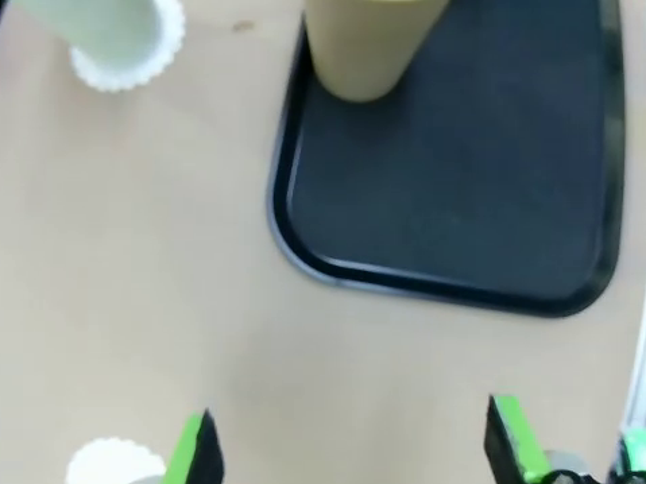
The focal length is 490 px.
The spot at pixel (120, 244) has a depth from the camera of 338 mm.
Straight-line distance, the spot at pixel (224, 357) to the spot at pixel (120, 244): 111 mm.
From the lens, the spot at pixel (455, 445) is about 330 mm away.
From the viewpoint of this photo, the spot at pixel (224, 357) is 333 mm away.
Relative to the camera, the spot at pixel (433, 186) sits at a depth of 340 mm.
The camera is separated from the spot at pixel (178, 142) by 343 mm.
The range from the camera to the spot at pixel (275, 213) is 330 mm.
